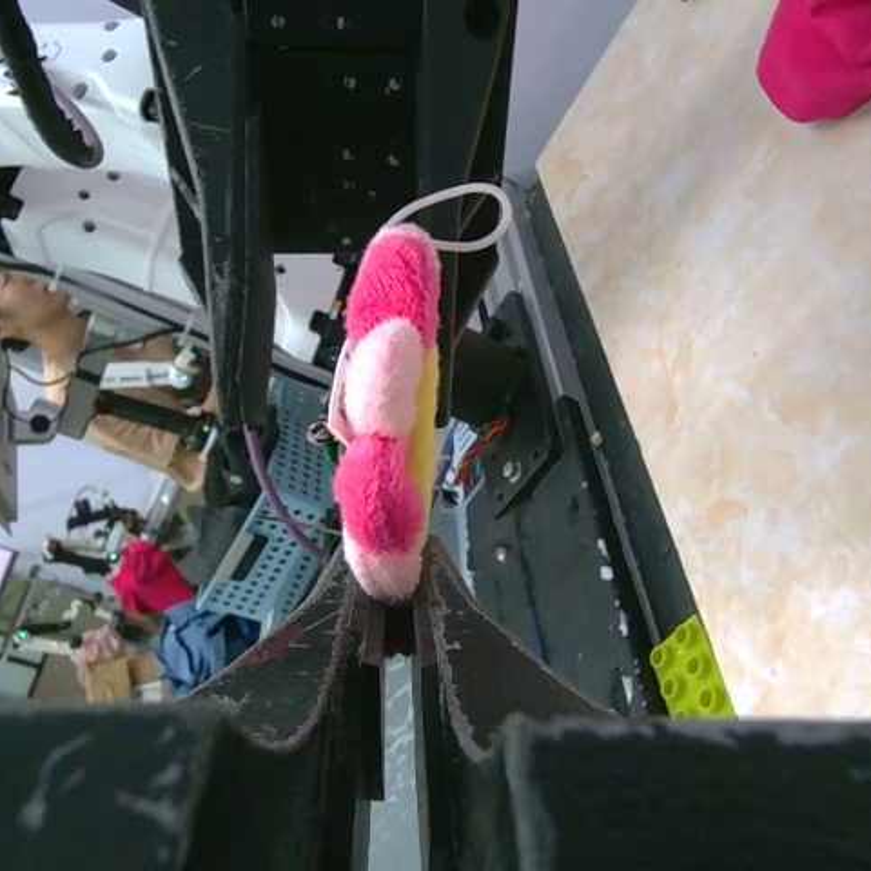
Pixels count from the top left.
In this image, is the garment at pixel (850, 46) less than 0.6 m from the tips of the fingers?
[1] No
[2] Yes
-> 2
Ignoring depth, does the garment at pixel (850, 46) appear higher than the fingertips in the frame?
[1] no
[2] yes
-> 2
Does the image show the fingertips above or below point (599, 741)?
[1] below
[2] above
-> 2
